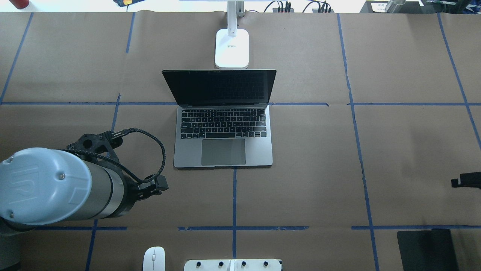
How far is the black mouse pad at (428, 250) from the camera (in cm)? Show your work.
Edge pixels: (400, 253), (455, 248)
Physical span: about 14.7 cm
Apparent span = sqrt((455 - 400)^2 + (253 - 248)^2) = 55 px
Focal length: about 260 px
Distance from the camera = focal length * physical span / apparent span = 260 * 14.7 / 55 = 69.5 cm
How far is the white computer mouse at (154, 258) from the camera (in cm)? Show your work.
Edge pixels: (143, 258), (165, 258)
Physical span: about 5.9 cm
Apparent span = 165 - 143 = 22 px
Distance from the camera = focal length * physical span / apparent span = 260 * 5.9 / 22 = 69.7 cm
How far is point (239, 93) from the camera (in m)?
0.896
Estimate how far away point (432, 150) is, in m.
0.845
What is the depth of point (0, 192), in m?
0.248
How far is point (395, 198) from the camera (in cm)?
79.0
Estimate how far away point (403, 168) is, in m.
0.819
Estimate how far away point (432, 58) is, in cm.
97.5
